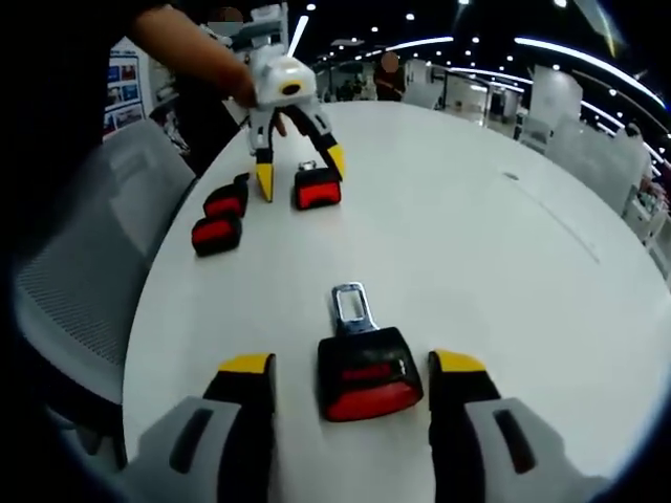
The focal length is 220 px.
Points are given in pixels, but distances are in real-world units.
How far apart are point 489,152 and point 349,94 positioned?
601.1cm

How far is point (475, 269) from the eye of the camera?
17.0 centimetres

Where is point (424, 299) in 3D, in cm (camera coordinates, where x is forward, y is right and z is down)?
(15.4, 6.0, 3.1)

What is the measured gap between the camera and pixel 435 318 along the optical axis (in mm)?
142

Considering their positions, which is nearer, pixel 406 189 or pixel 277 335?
pixel 277 335

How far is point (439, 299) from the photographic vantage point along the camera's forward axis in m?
0.152

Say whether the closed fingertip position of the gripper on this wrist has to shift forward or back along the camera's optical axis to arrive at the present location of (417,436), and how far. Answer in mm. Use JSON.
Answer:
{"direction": "back", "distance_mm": 39}

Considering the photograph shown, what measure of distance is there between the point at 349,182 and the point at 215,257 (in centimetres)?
19.6

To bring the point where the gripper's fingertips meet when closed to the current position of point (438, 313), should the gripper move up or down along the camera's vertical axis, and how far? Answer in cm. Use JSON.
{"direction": "up", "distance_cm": 2.1}

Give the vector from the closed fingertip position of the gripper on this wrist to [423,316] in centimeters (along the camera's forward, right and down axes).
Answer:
(1.7, 5.2, -2.0)

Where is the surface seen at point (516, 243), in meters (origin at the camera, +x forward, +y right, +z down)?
(0.193, 0.195, -0.015)

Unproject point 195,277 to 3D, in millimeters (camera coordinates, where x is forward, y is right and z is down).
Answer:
(178, -141, 19)

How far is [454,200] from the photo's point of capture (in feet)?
0.838

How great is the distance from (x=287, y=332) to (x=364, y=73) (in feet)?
21.896

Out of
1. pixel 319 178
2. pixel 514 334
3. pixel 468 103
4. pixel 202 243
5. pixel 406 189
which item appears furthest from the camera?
pixel 468 103

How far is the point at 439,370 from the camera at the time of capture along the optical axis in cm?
8.4

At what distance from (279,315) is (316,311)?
0.027 meters

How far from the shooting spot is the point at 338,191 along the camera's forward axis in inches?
9.21

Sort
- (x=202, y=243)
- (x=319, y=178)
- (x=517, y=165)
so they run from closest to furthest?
(x=202, y=243)
(x=319, y=178)
(x=517, y=165)

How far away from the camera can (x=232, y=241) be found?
0.192 m

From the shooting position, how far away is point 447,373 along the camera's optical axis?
80 millimetres

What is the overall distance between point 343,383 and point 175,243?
0.259 meters

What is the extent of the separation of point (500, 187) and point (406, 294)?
0.303 metres

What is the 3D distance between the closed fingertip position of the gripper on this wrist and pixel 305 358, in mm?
27

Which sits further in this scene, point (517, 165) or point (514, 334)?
point (517, 165)

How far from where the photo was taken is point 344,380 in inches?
3.50

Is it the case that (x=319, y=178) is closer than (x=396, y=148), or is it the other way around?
(x=319, y=178)
